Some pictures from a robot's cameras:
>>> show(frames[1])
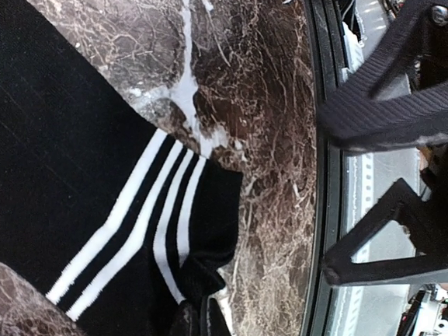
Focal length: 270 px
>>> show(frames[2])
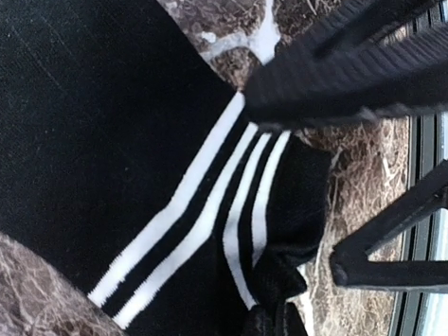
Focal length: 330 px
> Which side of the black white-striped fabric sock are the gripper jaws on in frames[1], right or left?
right
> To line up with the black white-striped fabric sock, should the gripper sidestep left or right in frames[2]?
left
